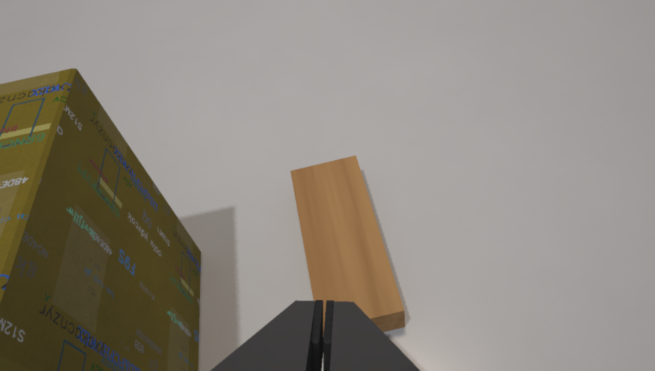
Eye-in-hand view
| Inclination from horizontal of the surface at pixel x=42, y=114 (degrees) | 0 |
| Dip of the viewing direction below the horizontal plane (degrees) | 50 |
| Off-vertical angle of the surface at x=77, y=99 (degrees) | 0 |
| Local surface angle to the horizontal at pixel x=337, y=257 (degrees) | 0 |
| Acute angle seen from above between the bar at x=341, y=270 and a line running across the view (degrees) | 80 |
